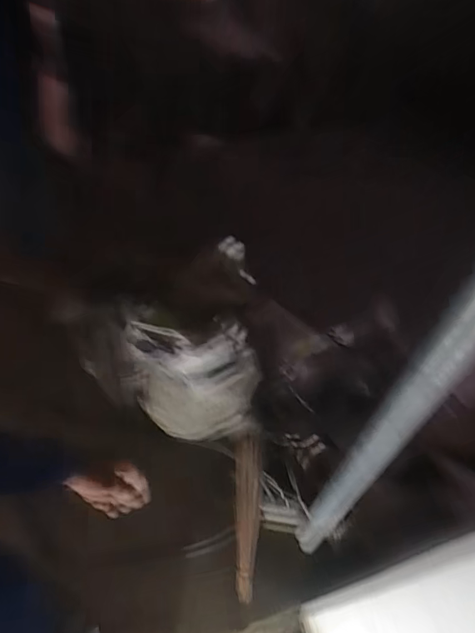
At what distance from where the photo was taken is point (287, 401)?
146.0cm

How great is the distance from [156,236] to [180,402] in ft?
2.050

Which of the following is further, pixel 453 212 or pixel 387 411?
pixel 453 212

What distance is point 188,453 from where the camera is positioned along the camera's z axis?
136.4cm

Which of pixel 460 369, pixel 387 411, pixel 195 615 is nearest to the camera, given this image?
pixel 460 369

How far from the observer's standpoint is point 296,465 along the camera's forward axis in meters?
1.328

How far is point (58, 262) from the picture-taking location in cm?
156.1

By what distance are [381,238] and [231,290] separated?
77.0cm

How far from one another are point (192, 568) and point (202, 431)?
37.5 cm

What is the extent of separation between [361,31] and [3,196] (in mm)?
1133

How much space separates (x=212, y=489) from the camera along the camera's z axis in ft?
4.338

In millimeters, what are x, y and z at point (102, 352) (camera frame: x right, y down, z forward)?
(-420, 113, 1339)

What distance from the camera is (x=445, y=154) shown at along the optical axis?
1463mm

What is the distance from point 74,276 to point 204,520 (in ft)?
3.141

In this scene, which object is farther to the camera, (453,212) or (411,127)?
(453,212)

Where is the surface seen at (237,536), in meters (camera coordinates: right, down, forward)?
(-0.001, 0.625, 1.221)

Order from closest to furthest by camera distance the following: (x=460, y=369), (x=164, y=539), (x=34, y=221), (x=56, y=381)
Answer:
(x=460, y=369), (x=164, y=539), (x=34, y=221), (x=56, y=381)

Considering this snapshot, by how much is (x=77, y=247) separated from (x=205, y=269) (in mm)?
529

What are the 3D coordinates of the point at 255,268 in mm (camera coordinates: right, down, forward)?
(76, -207, 1871)

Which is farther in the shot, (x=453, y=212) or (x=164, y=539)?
(x=453, y=212)

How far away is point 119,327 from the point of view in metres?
1.210

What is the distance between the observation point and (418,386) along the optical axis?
1.933 feet

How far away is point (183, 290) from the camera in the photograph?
1417mm
